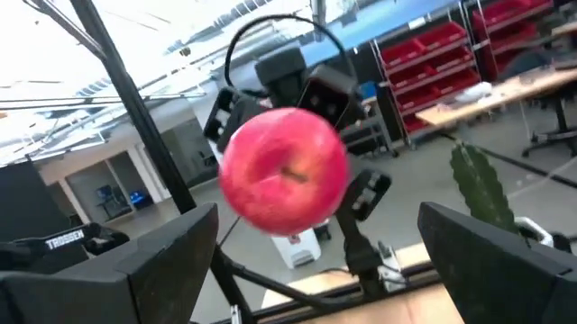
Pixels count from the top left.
### How distant is the spot at pixel (315,291) from the spot at pixel (526,255)? Give it in meters.
Roughly 0.88 meters.

### Given 1 meter, is the spot at pixel (335,246) nearer the camera than that? True or false?
False.

### Going by depth from the camera, is the spot at pixel (315,291) the nearer one relative to the spot at pixel (377,72)? True or false?
True.

### distance camera the spot at pixel (499,86)
Give it in meters.
Roughly 2.59 meters.

### Tell me the distance from the viewpoint to the spot at pixel (311,270). Give it in meters.
Roughly 2.53 meters.

### i need the depth for the spot at pixel (526,255)
Give it in meters.
Roughly 0.06 meters.

### More than 6.9 meters between the camera and the spot at pixel (500,136)? True or false?
False.

### Now find how far the spot at pixel (500,136) is from the spot at pixel (311,270). Give it in meters.
Roughly 2.79 meters.

